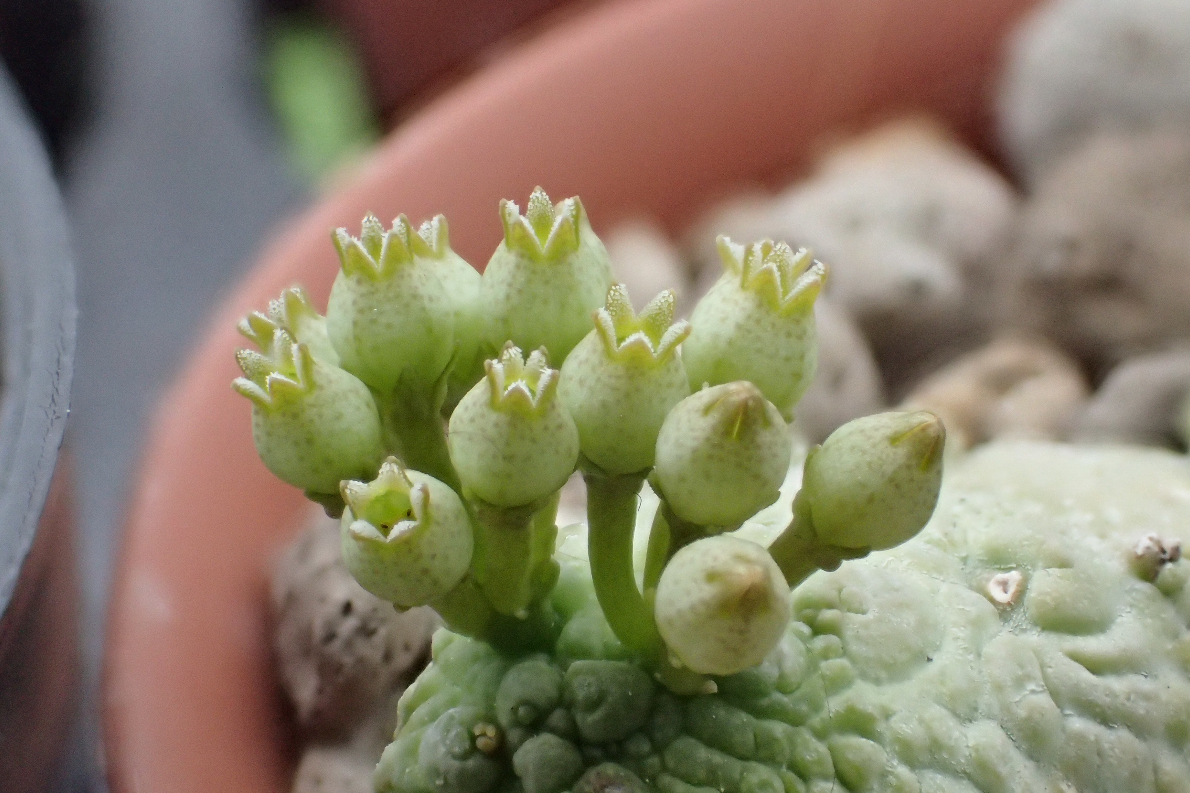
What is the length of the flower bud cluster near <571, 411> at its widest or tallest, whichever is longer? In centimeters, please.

about 1.9 cm

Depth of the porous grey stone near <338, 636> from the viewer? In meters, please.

about 0.062 m

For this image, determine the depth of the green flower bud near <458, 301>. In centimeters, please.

about 4.9 cm

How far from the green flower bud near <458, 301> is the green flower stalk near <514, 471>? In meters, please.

about 0.007 m

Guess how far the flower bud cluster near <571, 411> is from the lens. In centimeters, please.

about 4.6 cm

